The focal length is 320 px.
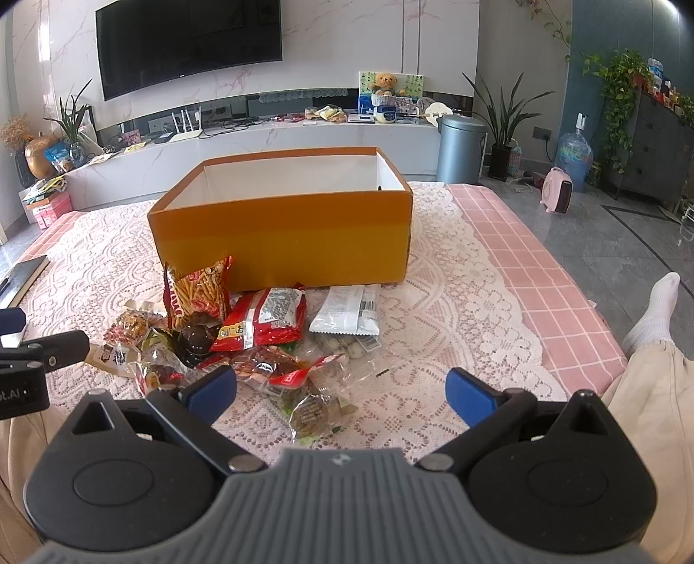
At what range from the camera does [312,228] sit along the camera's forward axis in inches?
13.16

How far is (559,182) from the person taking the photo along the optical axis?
138.2 cm

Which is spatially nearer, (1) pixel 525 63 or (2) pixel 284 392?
(2) pixel 284 392

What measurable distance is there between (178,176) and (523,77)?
2.316 m

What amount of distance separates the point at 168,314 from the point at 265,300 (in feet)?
0.393

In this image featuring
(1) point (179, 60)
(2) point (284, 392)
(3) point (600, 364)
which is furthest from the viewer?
(1) point (179, 60)

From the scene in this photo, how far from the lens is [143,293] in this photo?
394 mm

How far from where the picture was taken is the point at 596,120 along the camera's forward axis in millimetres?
1642

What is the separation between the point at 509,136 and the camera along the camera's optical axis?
1676mm

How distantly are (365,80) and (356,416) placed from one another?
191.8 centimetres

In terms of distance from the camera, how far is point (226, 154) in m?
1.641

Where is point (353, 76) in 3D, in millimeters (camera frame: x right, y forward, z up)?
(61, 1619, 1275)

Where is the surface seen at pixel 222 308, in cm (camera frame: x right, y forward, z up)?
(-12.9, 33.2, -1.7)

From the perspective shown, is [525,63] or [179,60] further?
[525,63]

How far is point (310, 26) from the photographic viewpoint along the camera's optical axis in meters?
1.384

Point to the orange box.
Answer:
(282, 243)

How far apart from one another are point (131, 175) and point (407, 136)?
1684mm

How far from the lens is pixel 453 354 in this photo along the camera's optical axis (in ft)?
1.045
